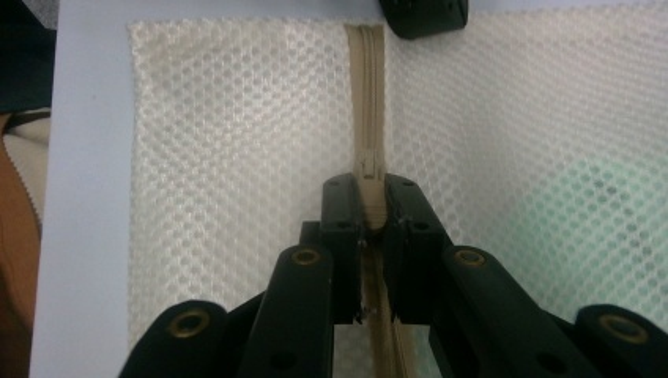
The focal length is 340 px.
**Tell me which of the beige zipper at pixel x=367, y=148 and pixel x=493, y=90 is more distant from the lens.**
pixel x=493, y=90

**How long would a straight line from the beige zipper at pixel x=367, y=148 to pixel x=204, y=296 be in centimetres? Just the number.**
7.1

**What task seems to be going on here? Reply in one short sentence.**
The gripper seems to be working the zipper on a mesh bag.

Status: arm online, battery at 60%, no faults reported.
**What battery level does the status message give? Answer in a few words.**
60% battery

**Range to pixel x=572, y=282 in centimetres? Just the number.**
11.4

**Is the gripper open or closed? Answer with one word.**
Closed

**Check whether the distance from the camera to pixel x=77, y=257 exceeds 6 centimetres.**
yes

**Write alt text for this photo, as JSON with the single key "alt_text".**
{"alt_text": "Black gripper fingers at a beige zipper on a white mesh bag"}

